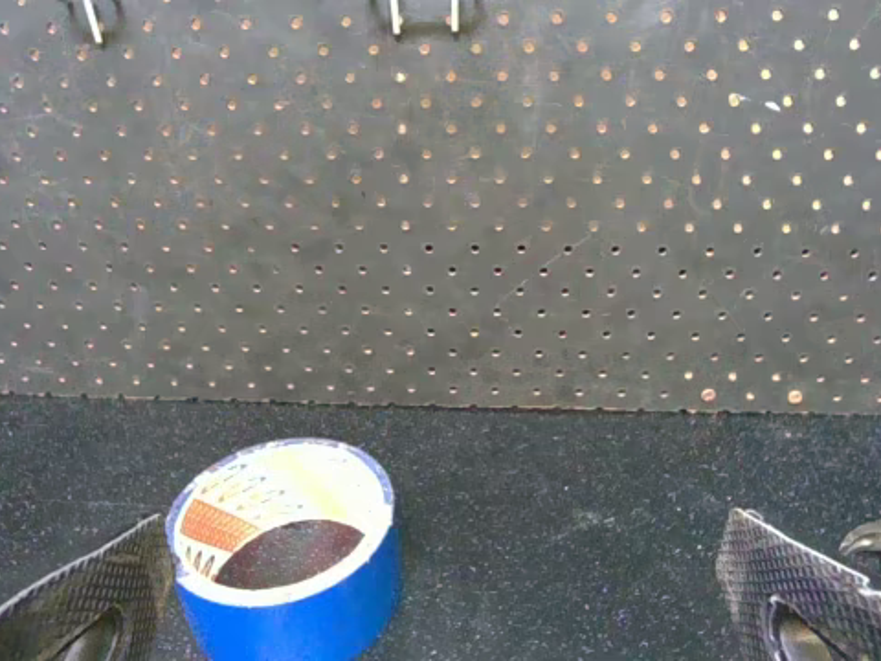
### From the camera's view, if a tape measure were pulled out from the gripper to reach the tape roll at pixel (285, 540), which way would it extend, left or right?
Left

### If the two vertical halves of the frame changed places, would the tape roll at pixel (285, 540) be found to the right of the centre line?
Yes

